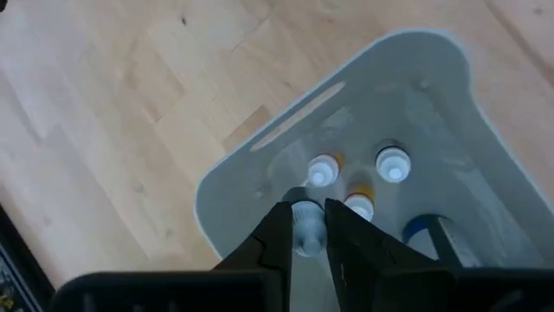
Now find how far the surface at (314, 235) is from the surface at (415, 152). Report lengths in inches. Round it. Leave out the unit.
5
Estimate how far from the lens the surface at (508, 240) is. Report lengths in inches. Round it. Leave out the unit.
6
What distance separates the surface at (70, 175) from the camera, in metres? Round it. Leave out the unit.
0.29
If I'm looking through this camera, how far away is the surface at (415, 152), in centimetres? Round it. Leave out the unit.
18
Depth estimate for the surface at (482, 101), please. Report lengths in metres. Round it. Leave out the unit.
0.16
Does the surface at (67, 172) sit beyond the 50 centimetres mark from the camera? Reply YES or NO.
NO
